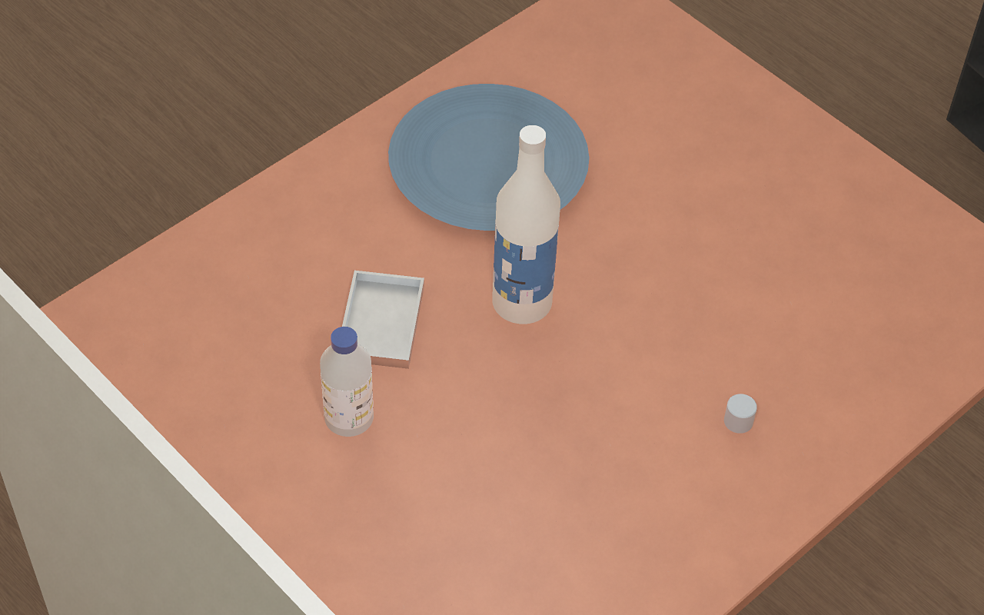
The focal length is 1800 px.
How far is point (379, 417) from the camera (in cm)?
215.8
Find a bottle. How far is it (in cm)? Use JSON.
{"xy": [526, 236], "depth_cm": 211.9}
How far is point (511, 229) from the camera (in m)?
2.12
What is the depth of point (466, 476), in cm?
210.9
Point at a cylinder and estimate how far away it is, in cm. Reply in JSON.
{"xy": [740, 413], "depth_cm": 213.4}
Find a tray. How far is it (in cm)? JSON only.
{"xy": [384, 315], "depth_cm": 225.0}
